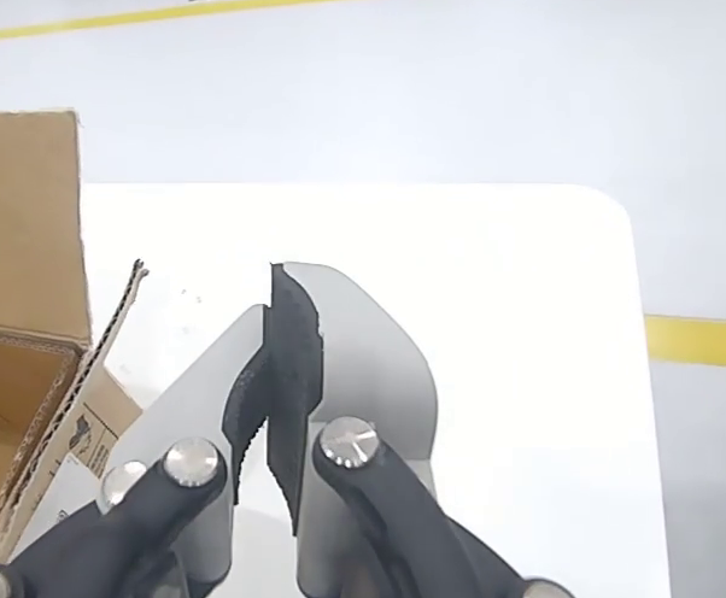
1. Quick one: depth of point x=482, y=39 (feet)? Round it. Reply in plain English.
Estimated at 6 feet.
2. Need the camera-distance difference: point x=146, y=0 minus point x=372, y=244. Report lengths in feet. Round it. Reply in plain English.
That's about 6 feet.
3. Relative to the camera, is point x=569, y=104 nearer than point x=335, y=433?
Nope.
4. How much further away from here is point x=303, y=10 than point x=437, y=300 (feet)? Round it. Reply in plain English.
It's 5 feet farther away.
